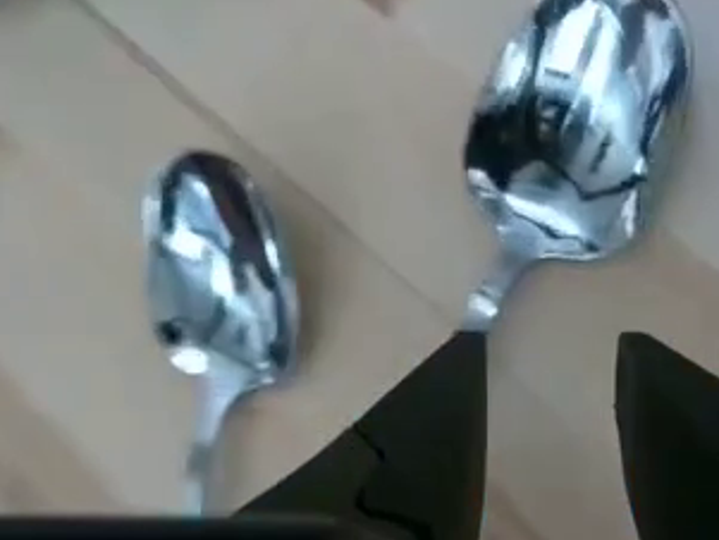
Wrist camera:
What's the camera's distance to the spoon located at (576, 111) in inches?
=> 5.5
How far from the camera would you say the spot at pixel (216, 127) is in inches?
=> 7.7
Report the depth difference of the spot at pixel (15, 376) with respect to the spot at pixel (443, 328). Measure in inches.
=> 2.4
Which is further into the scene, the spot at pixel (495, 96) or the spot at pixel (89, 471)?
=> spot at pixel (89, 471)
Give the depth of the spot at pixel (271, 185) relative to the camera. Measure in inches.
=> 7.4
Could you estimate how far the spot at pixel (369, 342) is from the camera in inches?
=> 6.9
